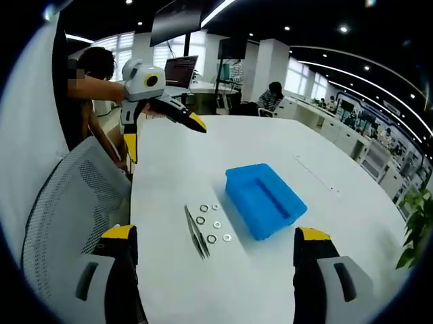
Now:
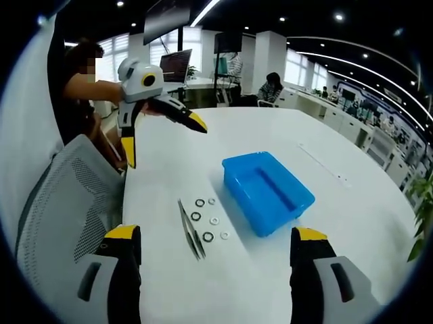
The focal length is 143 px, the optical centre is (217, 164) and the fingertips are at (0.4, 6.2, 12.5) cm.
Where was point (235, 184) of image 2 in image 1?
[236, 192]
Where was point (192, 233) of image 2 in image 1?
[198, 235]
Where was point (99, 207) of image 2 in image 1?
[104, 208]
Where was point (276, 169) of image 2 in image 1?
[273, 179]
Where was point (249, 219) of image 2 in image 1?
[248, 224]
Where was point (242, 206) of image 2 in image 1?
[242, 213]
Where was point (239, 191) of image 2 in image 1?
[239, 199]
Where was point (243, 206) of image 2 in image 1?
[243, 213]
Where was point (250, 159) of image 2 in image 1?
[250, 170]
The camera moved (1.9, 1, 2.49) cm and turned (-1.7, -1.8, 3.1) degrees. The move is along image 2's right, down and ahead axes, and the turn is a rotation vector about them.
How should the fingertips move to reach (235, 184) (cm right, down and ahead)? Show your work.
Same point in image 1: (236, 192)
Lens distortion: small
Without the rotation = (236, 192) rotated by (1.7, 1.8, -3.1) degrees = (242, 187)
Disparity in x = 242 − 235 = 7 px, too small to triangulate
Depth by eye ≈ 26.3 cm
Right of the camera ≈ 3.2 cm
Down from the camera ≈ 3.8 cm
Offset = (right, down, depth) − fingertips = (3.2, 3.8, 26.3) − (0.4, 6.2, 12.5) = (2.8, -2.4, 13.8) cm
Between the fingers? no
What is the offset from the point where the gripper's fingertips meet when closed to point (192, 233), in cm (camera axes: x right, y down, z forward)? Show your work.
Same point in image 1: (198, 235)
Lens distortion: too large to triangulate
Depth by eye ≈ 21.4 cm
Right of the camera ≈ -4.1 cm
Down from the camera ≈ 11.4 cm
Offset = (right, down, depth) − fingertips = (-4.1, 11.4, 21.4) − (0.4, 6.2, 12.5) = (-4.5, 5.2, 8.9) cm
Between the fingers? no
